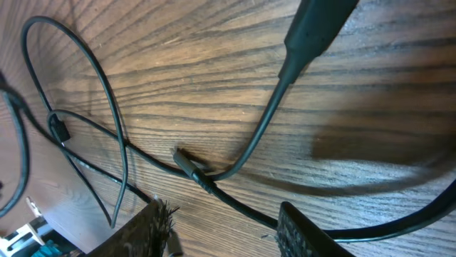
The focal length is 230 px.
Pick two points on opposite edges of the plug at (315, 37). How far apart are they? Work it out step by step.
True span ≈ 1.5 cm
Edge pixels: (292, 23), (328, 46)
Apparent span = √((328 - 292)² + (46 - 23)²) = 43 px
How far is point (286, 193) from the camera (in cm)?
12.4
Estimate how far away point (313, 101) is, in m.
0.09
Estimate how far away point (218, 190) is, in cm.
14.4
